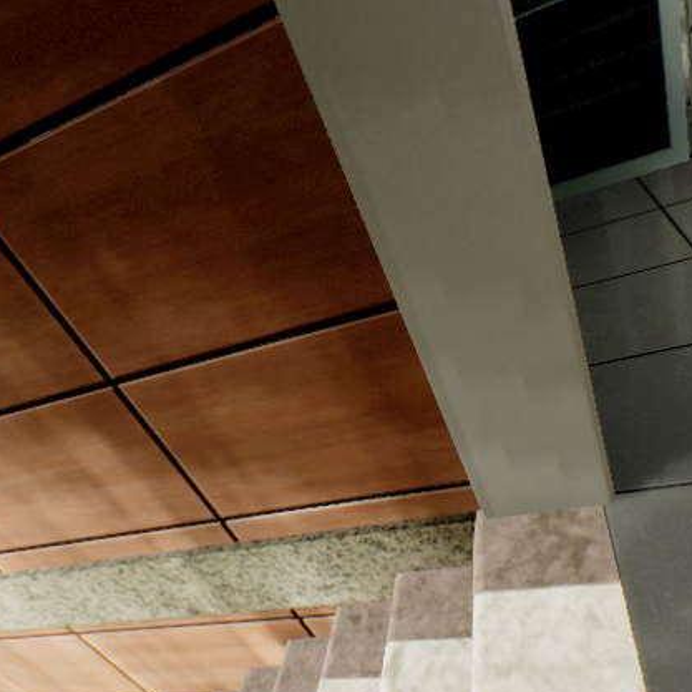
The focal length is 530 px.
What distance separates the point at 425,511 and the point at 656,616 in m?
0.55

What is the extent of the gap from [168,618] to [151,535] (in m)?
0.49

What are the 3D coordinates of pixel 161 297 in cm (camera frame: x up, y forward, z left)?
(10, 112, 37)

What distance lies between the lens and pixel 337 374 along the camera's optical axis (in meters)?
1.14

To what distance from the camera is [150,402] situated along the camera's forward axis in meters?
1.30

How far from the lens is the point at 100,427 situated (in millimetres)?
1388

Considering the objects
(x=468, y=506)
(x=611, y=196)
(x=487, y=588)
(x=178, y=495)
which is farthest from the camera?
(x=611, y=196)

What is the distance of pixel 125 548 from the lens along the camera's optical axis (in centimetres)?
169

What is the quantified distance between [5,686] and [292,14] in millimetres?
3176

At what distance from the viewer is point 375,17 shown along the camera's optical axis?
0.75 metres

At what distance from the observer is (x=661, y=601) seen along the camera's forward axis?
93 cm

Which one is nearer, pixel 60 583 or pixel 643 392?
pixel 643 392

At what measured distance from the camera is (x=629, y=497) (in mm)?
1134

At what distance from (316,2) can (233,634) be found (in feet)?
6.26

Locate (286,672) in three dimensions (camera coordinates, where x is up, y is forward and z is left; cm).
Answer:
(-108, 171, 19)

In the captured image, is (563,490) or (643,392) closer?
(563,490)

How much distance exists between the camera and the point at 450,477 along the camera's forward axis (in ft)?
4.06

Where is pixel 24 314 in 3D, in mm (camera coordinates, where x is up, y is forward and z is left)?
(65, 1226, 703)

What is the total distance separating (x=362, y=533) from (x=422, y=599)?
228mm

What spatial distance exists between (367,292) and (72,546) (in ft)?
4.57

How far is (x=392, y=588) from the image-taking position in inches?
58.4

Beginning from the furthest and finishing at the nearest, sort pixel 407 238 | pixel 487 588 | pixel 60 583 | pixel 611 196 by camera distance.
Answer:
1. pixel 611 196
2. pixel 60 583
3. pixel 487 588
4. pixel 407 238

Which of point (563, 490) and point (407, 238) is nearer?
point (407, 238)
